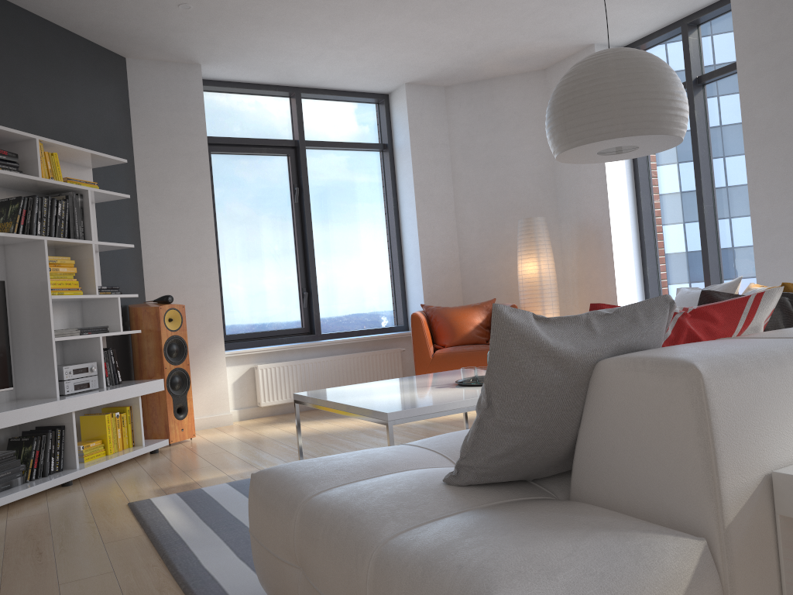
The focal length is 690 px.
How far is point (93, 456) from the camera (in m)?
4.256
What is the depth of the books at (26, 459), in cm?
380.4
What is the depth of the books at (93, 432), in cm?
439.2
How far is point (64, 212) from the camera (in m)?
4.351
